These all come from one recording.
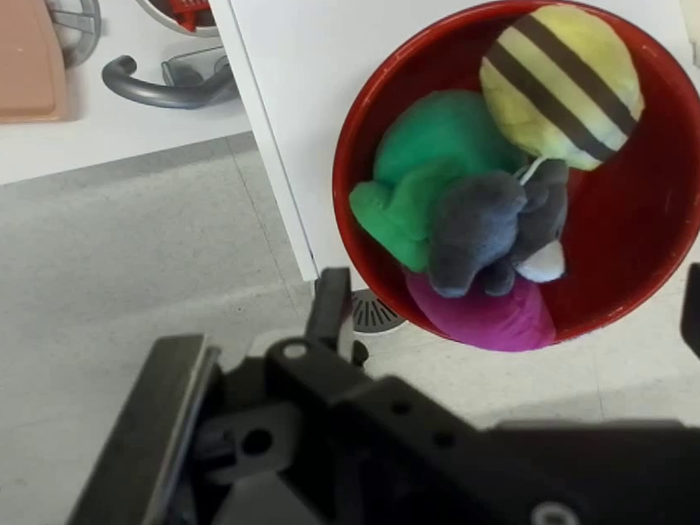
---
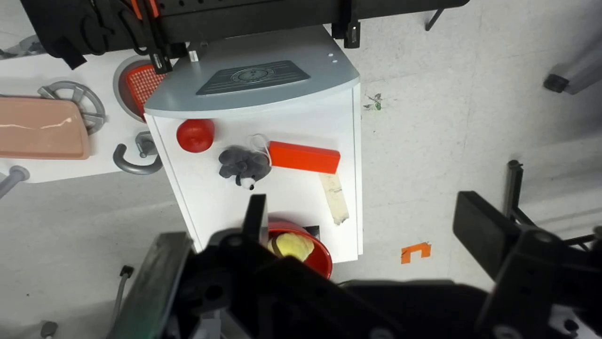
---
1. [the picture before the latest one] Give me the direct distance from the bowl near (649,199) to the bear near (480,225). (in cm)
10.8
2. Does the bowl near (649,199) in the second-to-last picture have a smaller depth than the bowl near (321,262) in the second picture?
yes
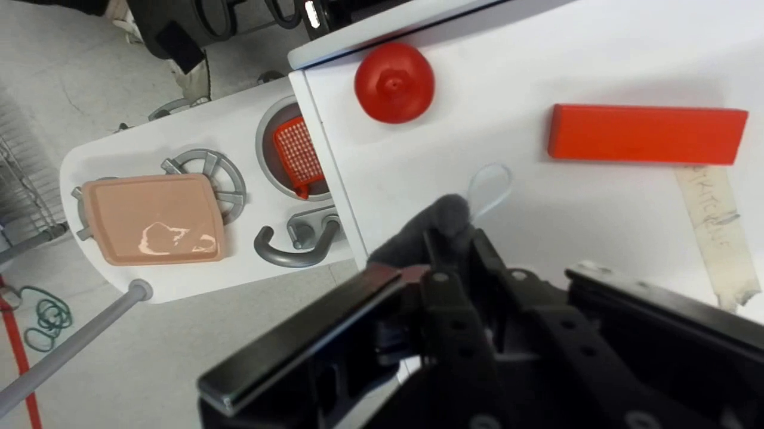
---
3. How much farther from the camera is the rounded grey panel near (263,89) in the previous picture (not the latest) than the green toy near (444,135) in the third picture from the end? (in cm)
14.9
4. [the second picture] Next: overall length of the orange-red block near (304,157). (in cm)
8.8
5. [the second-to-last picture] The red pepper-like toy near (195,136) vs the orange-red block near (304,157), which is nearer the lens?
red pepper-like toy
